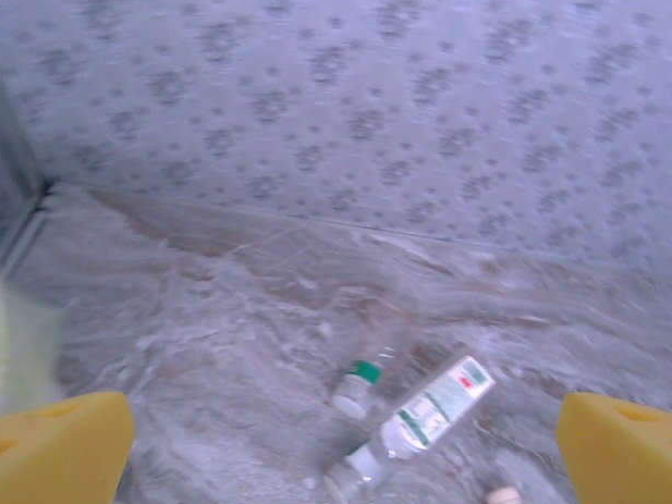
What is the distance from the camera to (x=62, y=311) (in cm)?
47.3

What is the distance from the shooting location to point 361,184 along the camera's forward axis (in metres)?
0.59

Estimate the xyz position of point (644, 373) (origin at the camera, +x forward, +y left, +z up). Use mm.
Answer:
(571, -419, -166)

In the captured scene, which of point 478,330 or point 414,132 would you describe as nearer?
point 414,132

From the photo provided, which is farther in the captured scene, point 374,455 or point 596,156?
point 596,156

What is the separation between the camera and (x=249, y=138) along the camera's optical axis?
0.54 metres

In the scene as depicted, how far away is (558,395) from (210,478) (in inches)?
16.43

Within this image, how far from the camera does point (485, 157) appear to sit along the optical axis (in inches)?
21.61

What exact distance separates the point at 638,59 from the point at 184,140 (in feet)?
1.71

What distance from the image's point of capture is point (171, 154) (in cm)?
56.1

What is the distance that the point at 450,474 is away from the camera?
0.45 m

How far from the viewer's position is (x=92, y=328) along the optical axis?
0.47 m

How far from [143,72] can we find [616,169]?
59.5cm

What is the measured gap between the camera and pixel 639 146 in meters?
0.53

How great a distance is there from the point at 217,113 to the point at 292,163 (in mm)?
112

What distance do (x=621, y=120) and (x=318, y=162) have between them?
0.37 meters

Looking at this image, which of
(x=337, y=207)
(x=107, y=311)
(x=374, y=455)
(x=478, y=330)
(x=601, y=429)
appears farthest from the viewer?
(x=337, y=207)

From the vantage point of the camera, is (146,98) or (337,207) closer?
(146,98)

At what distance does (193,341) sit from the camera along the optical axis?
482 mm

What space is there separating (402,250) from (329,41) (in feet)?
0.99

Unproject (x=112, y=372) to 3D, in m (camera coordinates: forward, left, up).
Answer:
(0.444, 0.234, -0.127)

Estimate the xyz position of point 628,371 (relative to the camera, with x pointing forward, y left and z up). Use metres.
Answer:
(0.569, -0.397, -0.162)

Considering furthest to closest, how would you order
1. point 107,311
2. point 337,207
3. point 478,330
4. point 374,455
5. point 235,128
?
point 337,207
point 478,330
point 235,128
point 107,311
point 374,455
